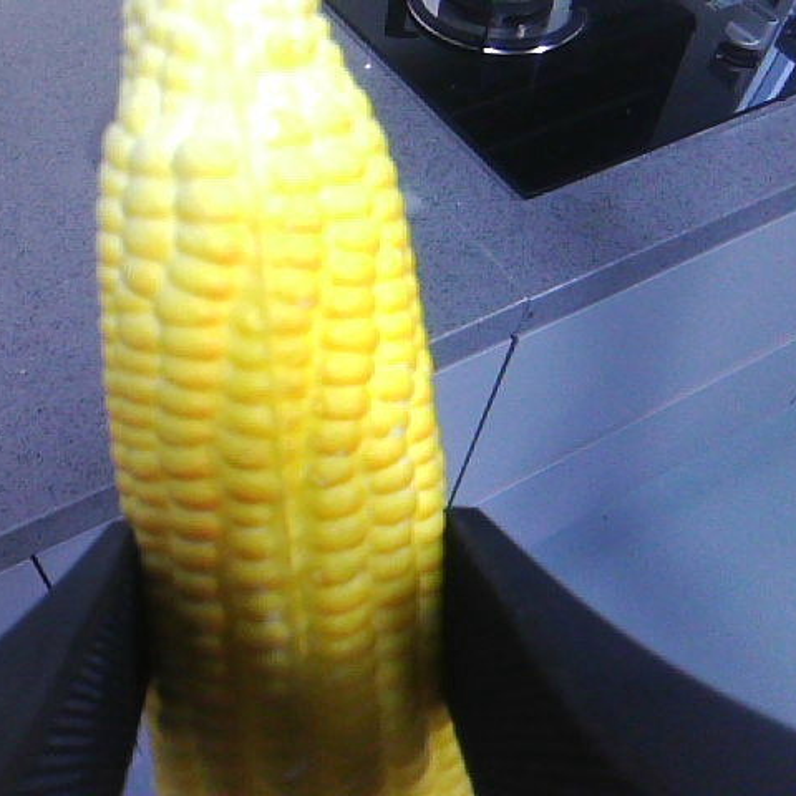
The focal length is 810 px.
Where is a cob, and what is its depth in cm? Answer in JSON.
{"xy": [269, 398], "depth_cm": 8.7}
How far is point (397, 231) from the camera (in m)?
0.093
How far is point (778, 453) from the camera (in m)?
1.373
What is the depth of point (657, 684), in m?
0.071
